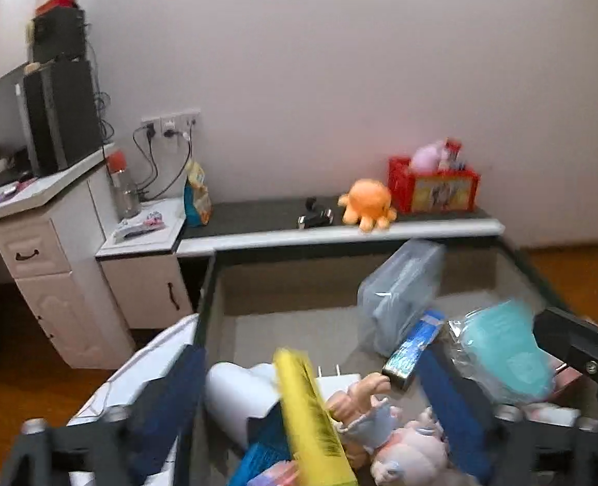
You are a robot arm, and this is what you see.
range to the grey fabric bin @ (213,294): 242 millimetres
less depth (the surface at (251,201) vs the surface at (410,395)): the surface at (410,395)
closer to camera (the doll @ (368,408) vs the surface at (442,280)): the doll @ (368,408)
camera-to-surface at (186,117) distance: 1089 millimetres
